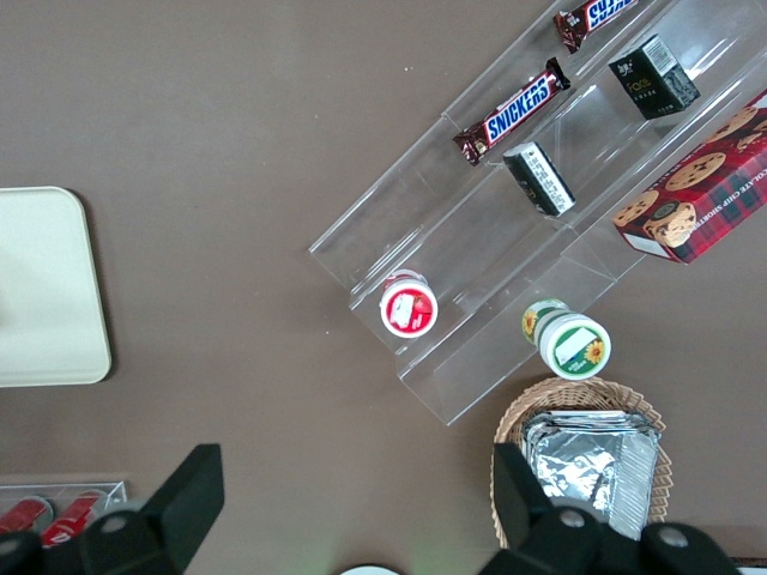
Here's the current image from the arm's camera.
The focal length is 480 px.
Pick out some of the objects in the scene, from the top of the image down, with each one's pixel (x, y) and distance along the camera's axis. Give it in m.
- chocolate bar: [476, 140], 0.481 m
- chocolate bar: [530, 165], 0.405 m
- clear plastic tray: [483, 248], 0.599 m
- wicker basket: [596, 393], 0.618 m
- silver foil package: [603, 460], 0.584 m

